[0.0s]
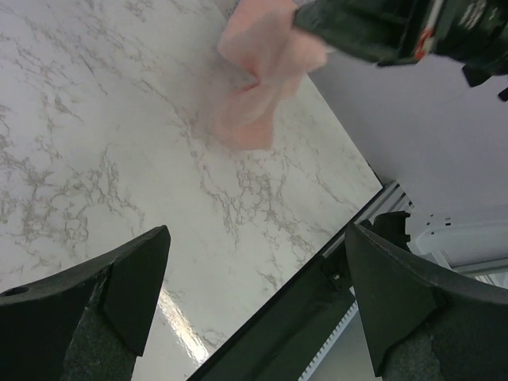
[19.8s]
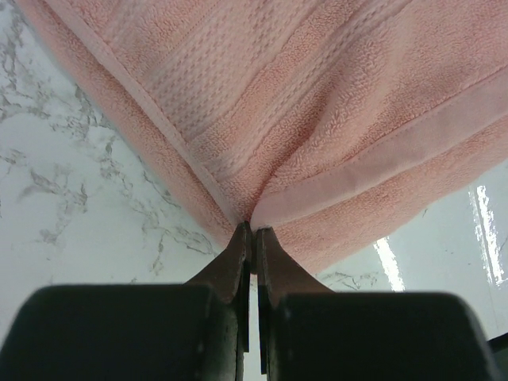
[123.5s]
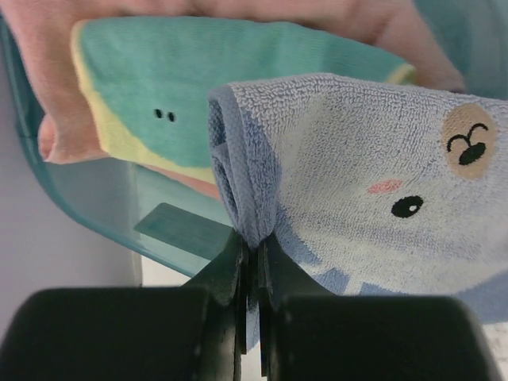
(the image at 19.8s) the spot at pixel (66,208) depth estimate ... 15.0 centimetres.
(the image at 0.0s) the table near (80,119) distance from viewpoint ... 46.9 centimetres.
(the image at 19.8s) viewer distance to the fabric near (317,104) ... 13.4 centimetres.
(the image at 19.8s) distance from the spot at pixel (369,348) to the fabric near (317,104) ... 11.7 centimetres.
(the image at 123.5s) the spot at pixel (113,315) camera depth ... 3.3 centimetres.
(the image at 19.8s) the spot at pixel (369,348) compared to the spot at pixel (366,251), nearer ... The spot at pixel (369,348).
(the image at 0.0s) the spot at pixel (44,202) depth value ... 40.5 centimetres.
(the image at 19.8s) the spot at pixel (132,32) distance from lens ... 12.1 centimetres.
